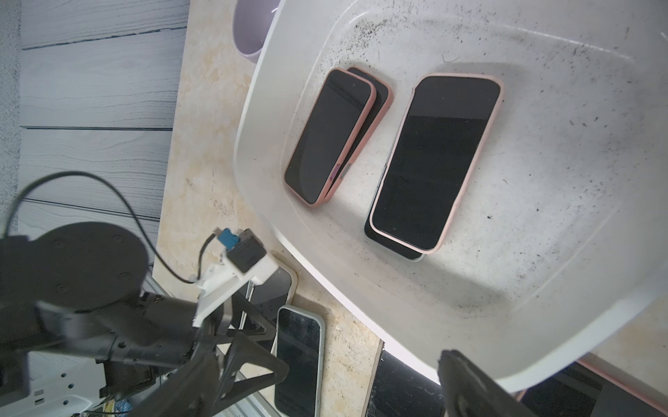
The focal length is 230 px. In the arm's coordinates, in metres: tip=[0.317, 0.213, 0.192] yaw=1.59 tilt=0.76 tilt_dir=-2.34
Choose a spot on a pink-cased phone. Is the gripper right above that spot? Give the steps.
Pink-cased phone: at (437, 74)
Spot straight below the gripper: (427, 279)
Error right in the image ≈ 0.016 m
Error up in the image ≈ 0.190 m
Image right, in the arm's axes = (cos(yaw), sin(yaw)) = (cos(1.59), sin(1.59)) = (-0.019, 1.000)
Image up, in the arm's axes = (-sin(yaw), cos(yaw)) = (-1.000, -0.019)
Move = error right * image right + error up * image up = 0.016 * (-0.019, 1.000) + 0.190 * (-1.000, -0.019) = (-0.190, 0.012) m
New position = tip + move = (0.317, 0.213) + (-0.190, 0.012) = (0.127, 0.225) m
Length of the move = sqrt((-0.190)^2 + 0.012^2) = 0.190 m
Lined up (within 0.02 m)? 0.190 >= 0.02, so no
